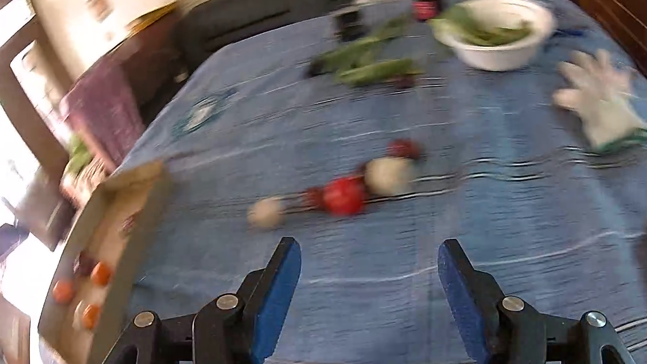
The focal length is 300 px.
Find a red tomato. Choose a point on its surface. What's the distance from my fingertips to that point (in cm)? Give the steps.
Where the fingertips would meet: pixel (370, 249), depth: about 12.9 cm
Red tomato: pixel (343, 194), depth: about 23.6 cm
Ahead = object depth - fingertip depth = 23.6 - 12.9 = 10.7 cm
Right of the fingertips: about -2.0 cm
Down from the fingertips: about -1.5 cm
Distance = sqrt(ahead^2 + right^2 + down^2) = sqrt(10.7^2 + (-2.0)^2 + (-1.5)^2) = 11.0 cm
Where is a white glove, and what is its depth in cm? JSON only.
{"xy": [600, 93], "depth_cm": 22.7}
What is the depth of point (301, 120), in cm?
35.9
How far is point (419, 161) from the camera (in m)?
0.266
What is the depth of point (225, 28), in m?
1.351
